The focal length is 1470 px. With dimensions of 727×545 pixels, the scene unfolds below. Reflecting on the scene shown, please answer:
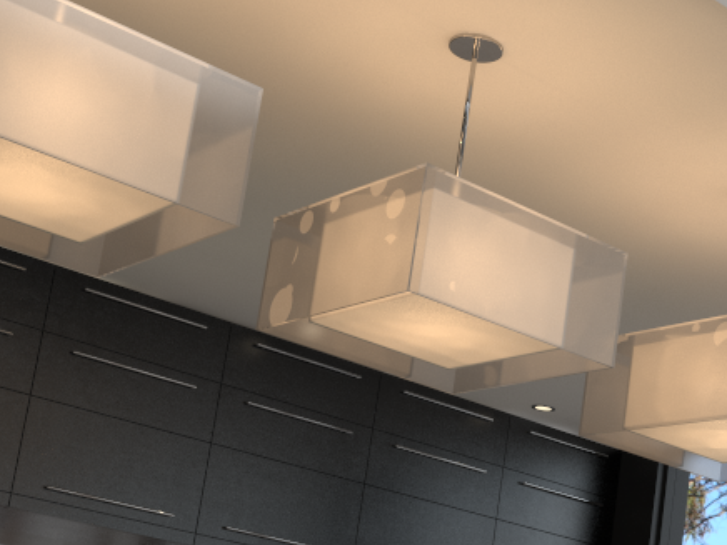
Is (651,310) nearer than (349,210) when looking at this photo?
No

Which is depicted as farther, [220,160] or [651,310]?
[651,310]

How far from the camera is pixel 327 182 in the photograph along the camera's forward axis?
4.26m

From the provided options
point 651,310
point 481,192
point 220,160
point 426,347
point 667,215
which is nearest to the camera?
point 220,160

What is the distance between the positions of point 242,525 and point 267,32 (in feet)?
8.82

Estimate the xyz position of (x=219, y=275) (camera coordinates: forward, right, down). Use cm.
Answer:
(527, -50, 2)

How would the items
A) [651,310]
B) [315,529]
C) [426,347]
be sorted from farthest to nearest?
[315,529]
[651,310]
[426,347]

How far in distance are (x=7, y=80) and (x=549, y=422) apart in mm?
4545

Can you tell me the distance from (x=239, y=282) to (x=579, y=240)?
2.44 meters

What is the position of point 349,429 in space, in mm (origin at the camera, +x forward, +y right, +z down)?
(6025, -60, 637)

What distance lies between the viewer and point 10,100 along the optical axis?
238cm

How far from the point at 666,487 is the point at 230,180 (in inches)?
178

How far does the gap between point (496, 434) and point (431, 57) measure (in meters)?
3.30

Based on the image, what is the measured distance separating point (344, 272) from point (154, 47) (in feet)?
2.08

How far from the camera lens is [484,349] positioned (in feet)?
10.4

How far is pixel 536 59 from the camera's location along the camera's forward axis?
333 centimetres

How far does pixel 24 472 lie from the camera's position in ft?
17.1

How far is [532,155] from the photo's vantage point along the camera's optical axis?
383cm

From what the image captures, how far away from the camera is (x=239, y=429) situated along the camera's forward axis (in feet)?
18.8

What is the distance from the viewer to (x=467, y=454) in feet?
20.8

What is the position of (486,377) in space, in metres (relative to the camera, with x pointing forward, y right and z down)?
(3.38, 0.28, 0.24)

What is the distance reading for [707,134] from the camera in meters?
3.53
